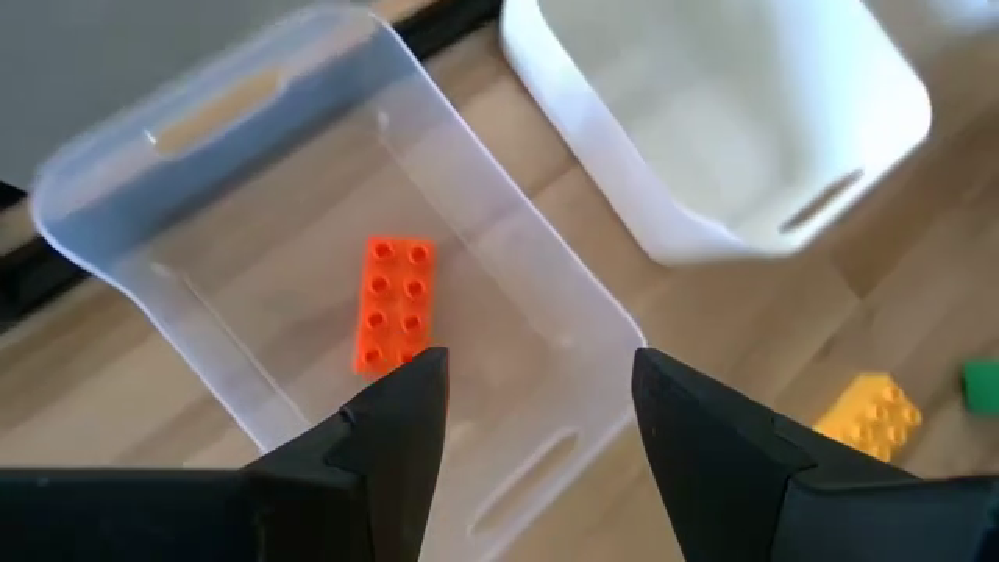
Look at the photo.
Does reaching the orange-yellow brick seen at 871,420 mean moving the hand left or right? Going by the photo, right.
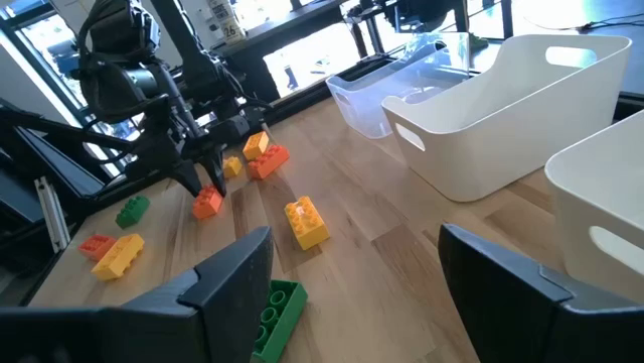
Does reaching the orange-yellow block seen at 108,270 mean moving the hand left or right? Going by the photo, left.
